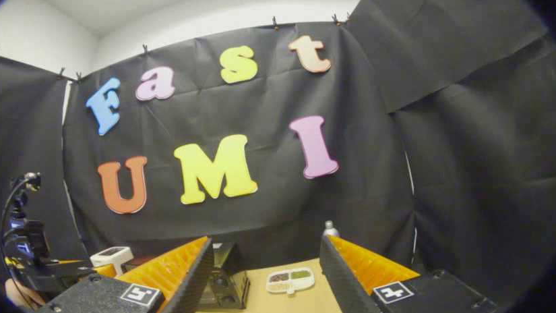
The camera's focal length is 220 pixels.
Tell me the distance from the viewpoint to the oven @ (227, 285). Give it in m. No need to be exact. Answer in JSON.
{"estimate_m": 0.46}
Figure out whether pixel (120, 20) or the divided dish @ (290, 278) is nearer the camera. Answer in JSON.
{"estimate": "divided dish @ (290, 278)"}
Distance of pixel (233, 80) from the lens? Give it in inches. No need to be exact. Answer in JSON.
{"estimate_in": 43}
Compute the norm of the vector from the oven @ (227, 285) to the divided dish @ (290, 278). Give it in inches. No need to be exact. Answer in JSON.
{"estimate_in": 10}
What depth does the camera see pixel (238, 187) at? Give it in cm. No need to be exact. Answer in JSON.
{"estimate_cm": 96}
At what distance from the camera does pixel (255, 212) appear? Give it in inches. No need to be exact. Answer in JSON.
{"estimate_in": 37}
